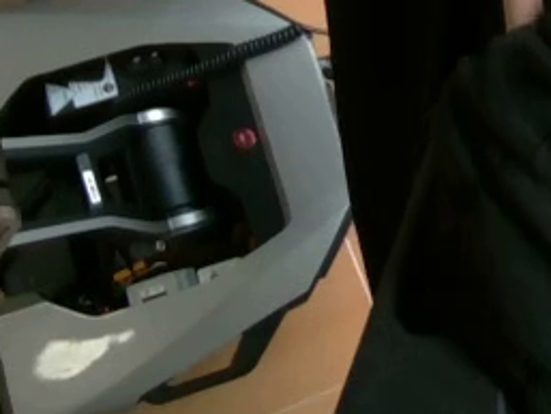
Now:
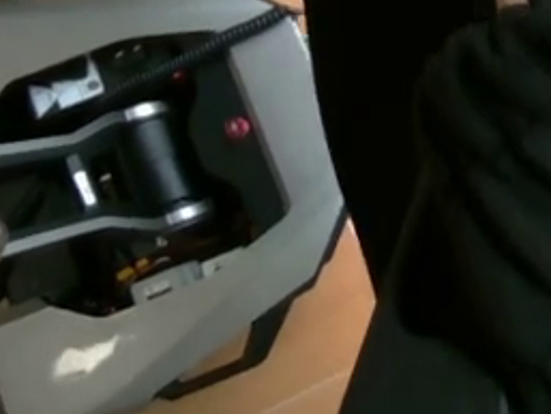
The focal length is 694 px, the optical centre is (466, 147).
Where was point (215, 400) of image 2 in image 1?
[199, 408]
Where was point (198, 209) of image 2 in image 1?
[199, 216]
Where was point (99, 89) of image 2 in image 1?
[114, 91]
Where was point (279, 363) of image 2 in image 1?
[268, 375]
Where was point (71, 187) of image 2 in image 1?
[78, 185]
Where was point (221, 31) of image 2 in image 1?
[238, 43]
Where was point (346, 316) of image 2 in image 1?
[337, 335]
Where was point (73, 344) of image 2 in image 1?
[65, 340]
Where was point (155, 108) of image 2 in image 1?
[166, 114]
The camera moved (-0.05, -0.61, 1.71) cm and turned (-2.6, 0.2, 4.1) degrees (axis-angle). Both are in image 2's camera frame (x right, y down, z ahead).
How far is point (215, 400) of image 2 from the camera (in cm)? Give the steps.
Match in image 1: (199, 408)
Lens distortion: small
Without the rotation = (199, 408) rotated by (2.6, -0.2, -4.1) degrees = (219, 391)
Shift in y = 391 - 400 = -9 px, too small to triangulate
Depth ~ 107.5 cm
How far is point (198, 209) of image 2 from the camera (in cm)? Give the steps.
Match in image 1: (199, 216)
Lens distortion: small
Without the rotation = (199, 216) rotated by (2.6, -0.2, -4.1) degrees = (202, 203)
Shift in y = 203 - 209 = -6 px, too small to triangulate
Depth ~ 90.1 cm
